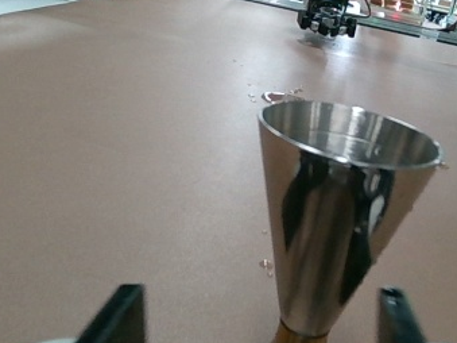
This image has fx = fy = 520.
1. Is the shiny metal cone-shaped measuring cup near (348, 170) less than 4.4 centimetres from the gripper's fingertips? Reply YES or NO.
NO
